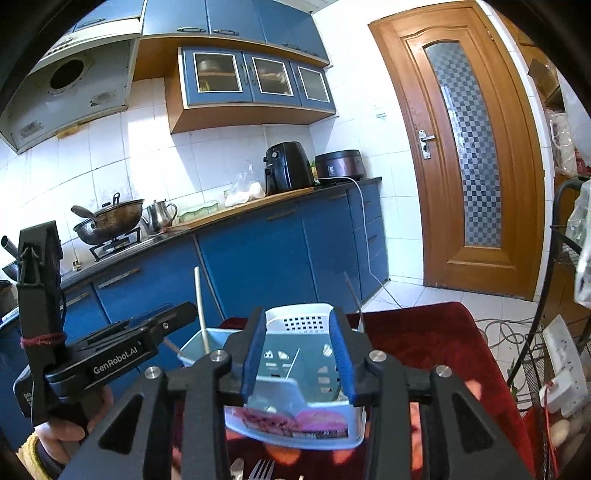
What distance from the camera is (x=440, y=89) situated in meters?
0.84

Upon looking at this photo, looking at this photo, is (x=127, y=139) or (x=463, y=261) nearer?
(x=127, y=139)

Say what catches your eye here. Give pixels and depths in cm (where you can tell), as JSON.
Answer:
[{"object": "caddy", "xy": [296, 417], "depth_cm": 17.6}, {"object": "chopstick", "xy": [200, 310]}, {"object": "power strip", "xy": [562, 355]}, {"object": "red cloth table", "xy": [425, 332], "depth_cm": 33.6}]

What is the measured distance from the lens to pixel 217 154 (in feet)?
3.90

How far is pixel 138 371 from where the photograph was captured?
54.8cm

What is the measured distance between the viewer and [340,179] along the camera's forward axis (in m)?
1.32

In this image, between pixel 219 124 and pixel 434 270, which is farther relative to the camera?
pixel 434 270

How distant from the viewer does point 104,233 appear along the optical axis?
58.6 centimetres

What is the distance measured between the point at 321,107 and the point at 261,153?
0.53m

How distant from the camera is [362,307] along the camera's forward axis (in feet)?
4.61

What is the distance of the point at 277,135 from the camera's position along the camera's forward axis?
1.45 m

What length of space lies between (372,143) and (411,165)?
12.45 inches

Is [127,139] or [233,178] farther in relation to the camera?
[233,178]

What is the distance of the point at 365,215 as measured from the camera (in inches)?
52.51

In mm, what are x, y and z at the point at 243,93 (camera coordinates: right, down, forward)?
(-271, -833, 914)

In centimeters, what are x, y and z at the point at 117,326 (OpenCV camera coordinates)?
(-16.9, 6.7, 15.7)

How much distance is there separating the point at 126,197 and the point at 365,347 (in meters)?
1.22

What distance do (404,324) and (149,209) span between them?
110.2 centimetres
